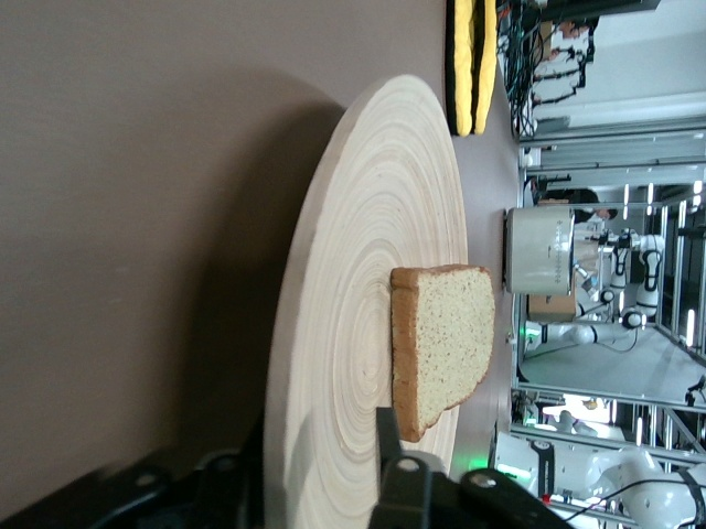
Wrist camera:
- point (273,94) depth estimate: 180 millimeters.
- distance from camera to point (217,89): 150 millimeters.
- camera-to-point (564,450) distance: 1015 millimeters.
